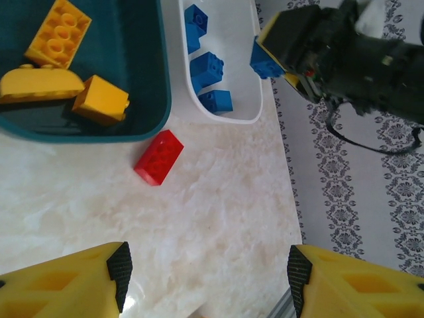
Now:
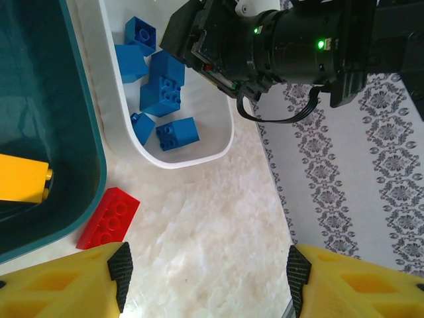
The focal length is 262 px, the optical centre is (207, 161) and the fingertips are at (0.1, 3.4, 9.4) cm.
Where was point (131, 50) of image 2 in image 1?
[190, 28]
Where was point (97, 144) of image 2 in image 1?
[167, 84]
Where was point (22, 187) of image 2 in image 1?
[111, 106]
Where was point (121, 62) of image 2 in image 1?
[187, 33]
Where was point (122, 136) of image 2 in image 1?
[182, 88]
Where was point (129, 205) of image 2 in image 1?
[176, 147]
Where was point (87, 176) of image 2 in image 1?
[154, 110]
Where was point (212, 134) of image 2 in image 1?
[242, 110]
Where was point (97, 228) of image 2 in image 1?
[151, 158]
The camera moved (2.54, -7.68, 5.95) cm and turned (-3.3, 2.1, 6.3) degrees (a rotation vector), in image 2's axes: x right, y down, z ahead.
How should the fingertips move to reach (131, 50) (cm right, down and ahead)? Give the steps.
In image 1: (190, 28)
Lens distortion: small
With the camera's turn undone = (190, 28) rotated by (3.3, -2.1, -6.3) degrees = (164, 11)
Disparity in y = 11 - 50 = -39 px
Pixels from centre = 11 - 161 = -150 px
Depth = (focal length · move down - pixels from centre · move ahead) / disparity = (262 · (-7.68) - (-150) · 5.95) / (-39) = (-2012.16 - (-892.5)) / (-39) = -1119.66 / (-39) = 28.7 cm
Right of the camera = (x - centre x) · depth / focal length = (131 - 207) · 28.7 / 262 = -8.3 cm
Down from the camera = (y - centre y) · depth / focal length = (50 - 161) · 28.7 / 262 = -12.2 cm
From the fingertips = (right, down, depth) - fingertips = (-8.3, -12.2, 28.7) - (0.1, 3.4, 9.4) = (-8.4, -15.6, 19.3) cm
Would closing now pinch that exact spot? no
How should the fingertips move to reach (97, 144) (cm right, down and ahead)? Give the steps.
In image 1: (167, 84)
Lens distortion: small
With the camera's turn undone = (167, 84) rotated by (3.3, -2.1, -6.3) degrees = (147, 72)
Disparity in y = 72 - 144 = -72 px
Pixels from centre = 72 - 161 = -89 px
Depth = (focal length · move down - pixels from centre · move ahead) / disparity = (262 · (-7.68) - (-89) · 5.95) / (-72) = (-2012.16 - (-529.55)) / (-72) = -1482.61 / (-72) = 20.6 cm
Right of the camera ≈ -8.8 cm
Down from the camera ≈ -1.4 cm
From the fingertips = (right, down, depth) - fingertips = (-8.8, -1.4, 20.6) - (0.1, 3.4, 9.4) = (-8.9, -4.8, 11.2) cm
Would closing now pinch that exact spot? no
